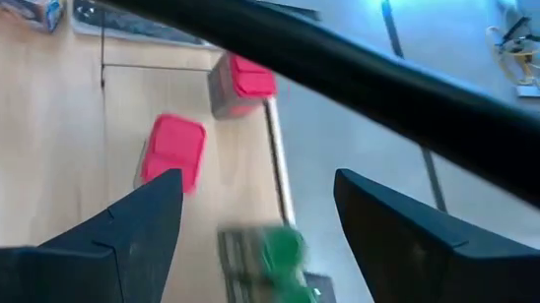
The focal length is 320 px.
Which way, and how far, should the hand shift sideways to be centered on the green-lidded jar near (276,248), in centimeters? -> Something like 2.6 cm right.
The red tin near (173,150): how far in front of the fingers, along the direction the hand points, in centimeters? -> The red tin near (173,150) is 15.0 cm ahead.
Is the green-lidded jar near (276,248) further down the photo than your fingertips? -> Yes.
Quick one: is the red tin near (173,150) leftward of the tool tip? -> yes
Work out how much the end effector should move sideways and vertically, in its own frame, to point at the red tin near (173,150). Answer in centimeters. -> It's 5.9 cm left and 5.7 cm down.
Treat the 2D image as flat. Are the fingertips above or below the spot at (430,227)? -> In the 2D image, the fingertips are above the spot at (430,227).
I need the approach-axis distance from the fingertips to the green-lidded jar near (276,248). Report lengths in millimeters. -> I'd say 110 mm.
